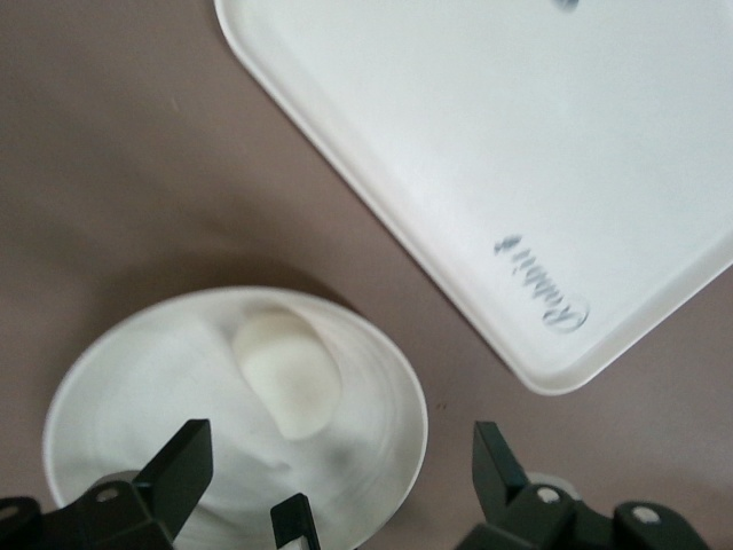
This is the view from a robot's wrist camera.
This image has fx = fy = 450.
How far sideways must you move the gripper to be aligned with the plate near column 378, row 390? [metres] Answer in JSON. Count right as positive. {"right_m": 0.015}
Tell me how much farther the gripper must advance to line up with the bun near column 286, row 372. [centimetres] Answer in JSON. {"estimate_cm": 7.2}
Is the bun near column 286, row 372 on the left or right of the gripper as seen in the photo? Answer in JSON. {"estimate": "left"}
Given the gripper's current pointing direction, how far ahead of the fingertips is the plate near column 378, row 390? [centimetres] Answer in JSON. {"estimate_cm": 9.7}
